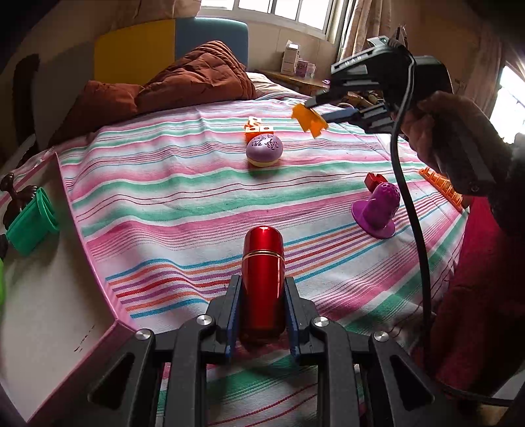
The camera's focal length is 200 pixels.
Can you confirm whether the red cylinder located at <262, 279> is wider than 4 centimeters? no
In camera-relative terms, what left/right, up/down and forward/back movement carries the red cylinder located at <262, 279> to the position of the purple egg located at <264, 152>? right: 0.3 centimeters / up: 11.2 centimeters / forward: 10.1 centimeters
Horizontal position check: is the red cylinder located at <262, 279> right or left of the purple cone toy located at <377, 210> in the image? left
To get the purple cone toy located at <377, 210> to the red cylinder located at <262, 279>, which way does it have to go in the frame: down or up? down
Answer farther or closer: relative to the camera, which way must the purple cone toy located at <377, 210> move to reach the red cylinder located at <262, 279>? closer
